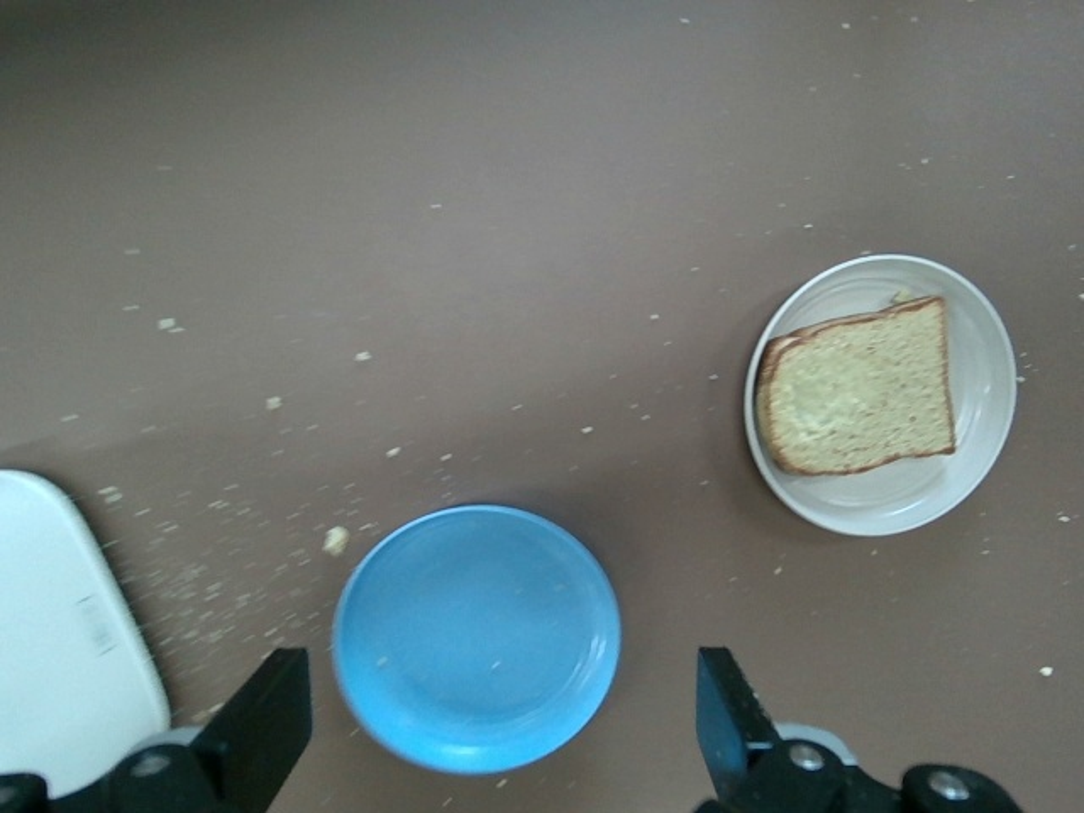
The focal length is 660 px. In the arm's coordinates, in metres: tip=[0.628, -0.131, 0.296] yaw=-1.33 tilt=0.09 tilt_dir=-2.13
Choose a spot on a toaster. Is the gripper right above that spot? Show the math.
Toaster: at (60, 644)
Going straight down, the gripper lands at: (507, 437)
Offset right in the picture ~ -0.266 m
Offset up in the picture ~ -0.101 m
Picture right, in the arm's axes = (cos(yaw), sin(yaw)) = (cos(-1.33), sin(-1.33)) = (0.238, -0.971)
Picture up, in the arm's axes = (-sin(yaw), cos(yaw)) = (0.971, 0.238)
Move = offset right * picture right + offset up * picture up = -0.266 * (0.238, -0.971) + (-0.101) * (0.971, 0.238) = (-0.161, 0.234) m
New position = tip + move = (0.628, -0.131) + (-0.161, 0.234) = (0.467, 0.103) m
Length of the move = sqrt((-0.161)**2 + 0.234**2) = 0.284 m
Lined up (within 0.02 m)? 0.284 >= 0.02, so no
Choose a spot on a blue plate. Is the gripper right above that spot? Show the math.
Blue plate: at (475, 637)
Going straight down, the gripper lands at: (507, 437)
Offset right in the picture ~ -0.028 m
Offset up in the picture ~ -0.146 m
Picture right, in the arm's axes = (cos(yaw), sin(yaw)) = (cos(-1.33), sin(-1.33)) = (0.238, -0.971)
Picture up, in the arm's axes = (-sin(yaw), cos(yaw)) = (0.971, 0.238)
Move = offset right * picture right + offset up * picture up = -0.028 * (0.238, -0.971) + (-0.146) * (0.971, 0.238) = (-0.148, -0.008) m
New position = tip + move = (0.628, -0.131) + (-0.148, -0.008) = (0.480, -0.139) m
Length of the move = sqrt((-0.148)**2 + (-0.008)**2) = 0.148 m
Lined up (within 0.02 m)? 0.148 >= 0.02, so no
